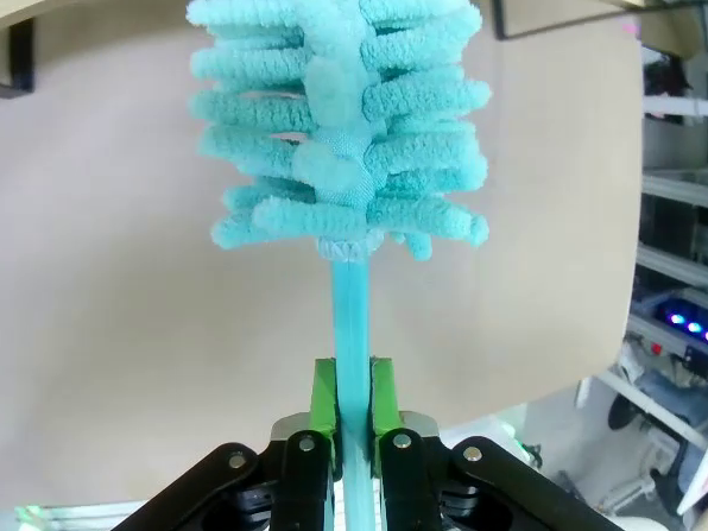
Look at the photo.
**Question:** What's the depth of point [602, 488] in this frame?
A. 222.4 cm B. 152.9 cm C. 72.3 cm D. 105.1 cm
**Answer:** A.

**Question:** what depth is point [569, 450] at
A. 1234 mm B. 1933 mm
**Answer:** B.

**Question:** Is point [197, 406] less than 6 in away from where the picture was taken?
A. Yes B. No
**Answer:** B.

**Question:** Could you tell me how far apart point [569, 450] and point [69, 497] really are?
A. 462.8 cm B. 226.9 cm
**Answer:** B.

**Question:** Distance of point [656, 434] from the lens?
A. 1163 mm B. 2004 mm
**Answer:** B.

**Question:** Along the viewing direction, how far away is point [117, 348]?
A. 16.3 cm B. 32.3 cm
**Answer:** B.

